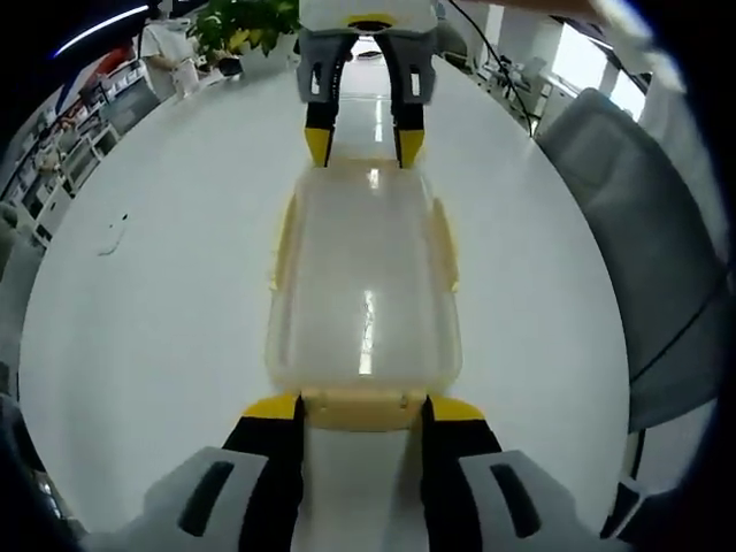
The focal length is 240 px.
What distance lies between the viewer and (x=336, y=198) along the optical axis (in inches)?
7.20

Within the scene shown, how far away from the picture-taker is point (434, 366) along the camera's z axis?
126mm

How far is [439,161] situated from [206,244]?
23.8 centimetres

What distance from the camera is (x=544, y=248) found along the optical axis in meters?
0.18

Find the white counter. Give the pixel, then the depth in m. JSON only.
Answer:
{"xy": [161, 298], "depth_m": 0.151}

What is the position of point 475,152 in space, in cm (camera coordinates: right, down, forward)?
(13.2, -15.7, 23.7)

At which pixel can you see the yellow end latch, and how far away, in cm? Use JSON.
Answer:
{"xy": [363, 408], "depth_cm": 10.7}

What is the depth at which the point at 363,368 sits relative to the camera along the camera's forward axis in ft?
0.41

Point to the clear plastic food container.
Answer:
(366, 276)

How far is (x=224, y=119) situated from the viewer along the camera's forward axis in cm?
29.9

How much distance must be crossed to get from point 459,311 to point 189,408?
19.4 centimetres

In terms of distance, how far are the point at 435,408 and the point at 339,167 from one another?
0.20 m

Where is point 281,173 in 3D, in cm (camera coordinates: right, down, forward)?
(-8.2, -10.9, 21.1)

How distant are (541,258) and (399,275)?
0.441 feet

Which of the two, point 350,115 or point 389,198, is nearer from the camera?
point 389,198

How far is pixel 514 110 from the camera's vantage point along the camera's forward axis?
223.3 centimetres

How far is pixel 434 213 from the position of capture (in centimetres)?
17.6

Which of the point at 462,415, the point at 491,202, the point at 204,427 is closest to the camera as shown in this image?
the point at 462,415

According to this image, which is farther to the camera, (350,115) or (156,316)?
(350,115)

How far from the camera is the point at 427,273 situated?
0.499 feet
